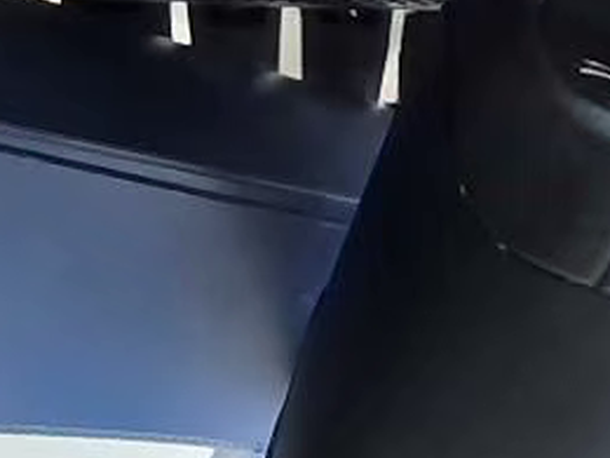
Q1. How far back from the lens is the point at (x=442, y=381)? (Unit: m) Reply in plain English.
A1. 0.062 m.

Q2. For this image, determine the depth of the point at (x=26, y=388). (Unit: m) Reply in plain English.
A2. I'd say 0.117 m.

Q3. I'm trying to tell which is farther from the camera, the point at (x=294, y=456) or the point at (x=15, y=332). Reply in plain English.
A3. It's the point at (x=15, y=332).

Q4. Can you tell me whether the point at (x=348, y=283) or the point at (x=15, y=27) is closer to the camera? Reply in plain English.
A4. Looks like the point at (x=348, y=283).

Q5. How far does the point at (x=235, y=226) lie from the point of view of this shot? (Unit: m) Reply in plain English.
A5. Around 0.096 m.

